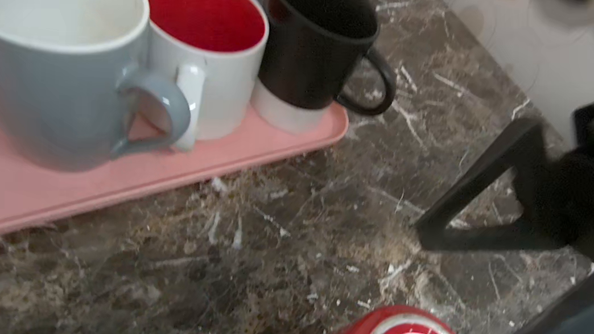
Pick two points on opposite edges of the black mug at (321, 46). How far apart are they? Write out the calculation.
True size ≈ 8.3 cm
Endpoints: (267, 41), (379, 53)
Apparent size = √((379 − 267)² + (53 − 41)²) = 113 px
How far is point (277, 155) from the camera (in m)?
0.307
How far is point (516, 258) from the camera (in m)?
0.389
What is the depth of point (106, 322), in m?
0.209
